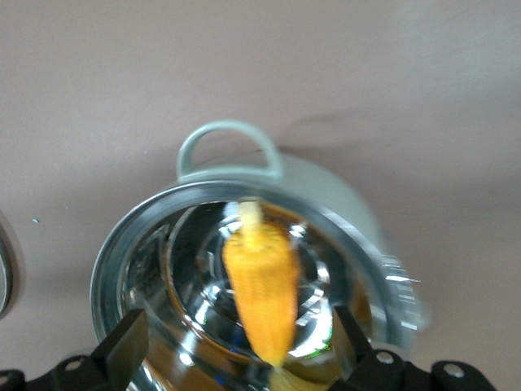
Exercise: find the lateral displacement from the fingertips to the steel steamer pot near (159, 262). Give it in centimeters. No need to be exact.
left by 9 cm

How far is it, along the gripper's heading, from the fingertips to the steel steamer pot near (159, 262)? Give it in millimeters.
141 mm

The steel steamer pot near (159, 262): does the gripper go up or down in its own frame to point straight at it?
down

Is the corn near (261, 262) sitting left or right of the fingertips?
right

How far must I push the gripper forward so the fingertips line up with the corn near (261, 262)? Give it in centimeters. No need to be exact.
9 cm

